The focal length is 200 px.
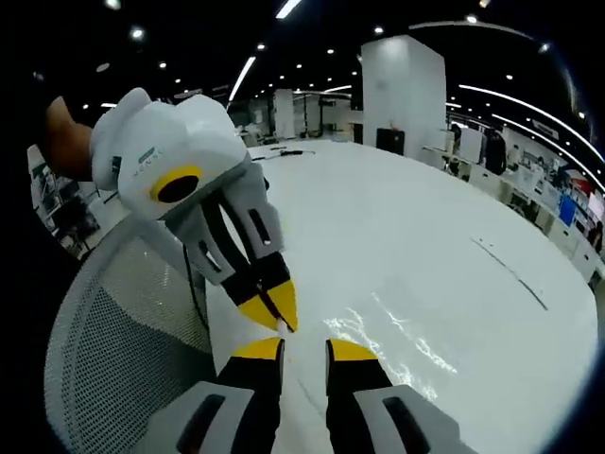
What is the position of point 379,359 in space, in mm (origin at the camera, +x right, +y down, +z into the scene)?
(88, 134, 190)

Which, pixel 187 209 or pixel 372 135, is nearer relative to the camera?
pixel 187 209

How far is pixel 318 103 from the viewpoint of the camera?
16.447 ft

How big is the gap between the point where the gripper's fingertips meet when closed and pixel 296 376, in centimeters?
10.4

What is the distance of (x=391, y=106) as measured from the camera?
79.52 inches

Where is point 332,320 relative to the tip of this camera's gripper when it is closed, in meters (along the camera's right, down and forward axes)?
(0.026, 0.043, 0.114)

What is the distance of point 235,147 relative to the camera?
8.4 centimetres

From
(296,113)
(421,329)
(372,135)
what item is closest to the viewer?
(421,329)

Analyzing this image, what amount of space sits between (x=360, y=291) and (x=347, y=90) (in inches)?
249.44

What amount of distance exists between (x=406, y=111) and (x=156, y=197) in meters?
2.78

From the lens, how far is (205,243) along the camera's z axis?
5.08 inches

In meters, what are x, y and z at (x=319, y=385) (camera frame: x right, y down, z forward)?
(0.018, 0.149, 0.172)

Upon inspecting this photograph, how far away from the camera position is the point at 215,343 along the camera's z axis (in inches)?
8.29

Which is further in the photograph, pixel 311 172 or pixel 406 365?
pixel 311 172

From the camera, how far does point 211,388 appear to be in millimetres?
52

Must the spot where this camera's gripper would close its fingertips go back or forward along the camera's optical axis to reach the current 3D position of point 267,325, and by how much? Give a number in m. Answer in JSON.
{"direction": "forward", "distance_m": 0.029}

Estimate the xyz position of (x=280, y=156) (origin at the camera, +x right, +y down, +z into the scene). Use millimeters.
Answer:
(-132, -505, 1091)

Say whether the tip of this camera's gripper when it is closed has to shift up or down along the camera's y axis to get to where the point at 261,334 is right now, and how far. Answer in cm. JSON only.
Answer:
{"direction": "down", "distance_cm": 5.7}

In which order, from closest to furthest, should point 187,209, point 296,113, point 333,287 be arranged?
point 187,209
point 333,287
point 296,113

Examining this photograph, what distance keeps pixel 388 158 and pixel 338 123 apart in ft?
16.55

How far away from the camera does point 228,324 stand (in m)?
0.23

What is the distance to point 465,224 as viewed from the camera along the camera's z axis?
0.43 meters

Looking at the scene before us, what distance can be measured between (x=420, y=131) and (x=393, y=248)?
253.2 cm

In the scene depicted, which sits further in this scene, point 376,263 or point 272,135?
point 272,135

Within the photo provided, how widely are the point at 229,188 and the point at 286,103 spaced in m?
6.45

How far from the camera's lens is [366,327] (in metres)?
0.23

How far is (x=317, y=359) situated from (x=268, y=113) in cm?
646.3
